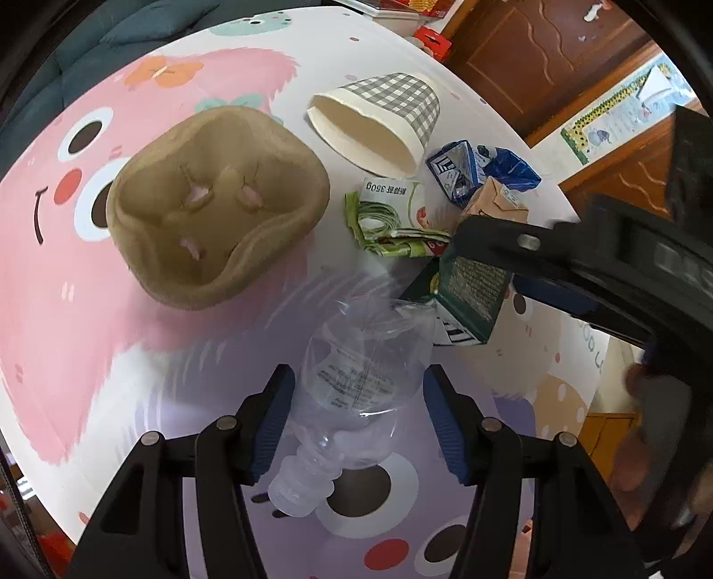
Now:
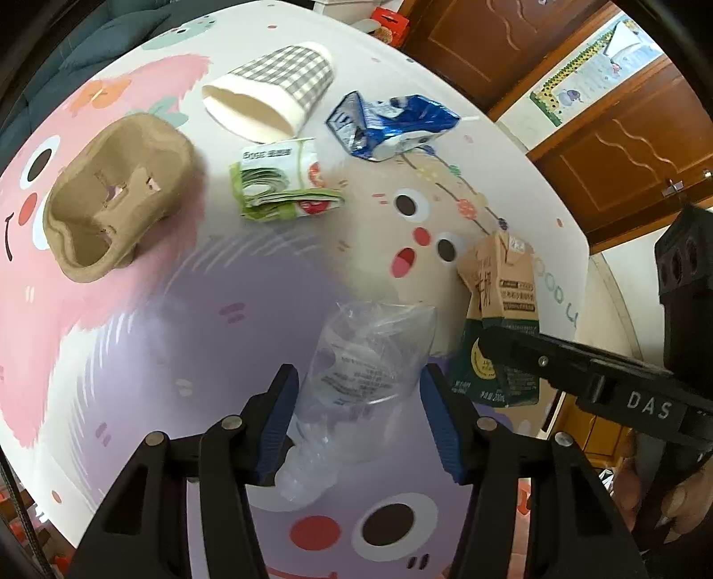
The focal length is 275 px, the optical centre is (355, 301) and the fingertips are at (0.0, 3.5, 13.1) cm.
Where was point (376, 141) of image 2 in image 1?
[480, 195]
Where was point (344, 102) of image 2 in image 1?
[452, 148]
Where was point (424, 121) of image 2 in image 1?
[512, 177]
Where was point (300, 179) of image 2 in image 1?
[410, 221]
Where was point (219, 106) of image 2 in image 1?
[323, 119]
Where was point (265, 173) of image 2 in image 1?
[380, 208]
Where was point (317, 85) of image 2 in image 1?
[433, 125]
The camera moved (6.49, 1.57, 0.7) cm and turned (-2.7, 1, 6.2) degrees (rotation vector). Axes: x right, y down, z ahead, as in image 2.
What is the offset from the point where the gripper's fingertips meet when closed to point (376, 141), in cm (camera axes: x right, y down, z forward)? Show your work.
Same point in image 1: (480, 195)
Lens distortion: too large to triangulate
Depth by eye: about 16.8 cm
Right of the camera: about 1.5 cm
Down from the camera: about -11.1 cm
Offset = (right, down, depth) - fingertips = (1.5, -11.1, 16.8) - (0.0, 3.5, 13.1) = (1.5, -14.6, 3.7) cm
Would the fingertips close on that exact spot? no
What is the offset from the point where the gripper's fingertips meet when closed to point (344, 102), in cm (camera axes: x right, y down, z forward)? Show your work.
Same point in image 1: (452, 148)
Lens distortion: too large to triangulate
Depth by eye: about 16.4 cm
Right of the camera: about -0.9 cm
Down from the camera: about -14.7 cm
Offset = (right, down, depth) - fingertips = (-0.9, -14.7, 16.4) - (0.0, 3.5, 13.1) = (-0.9, -18.2, 3.3) cm
Would the fingertips close on that exact spot? no
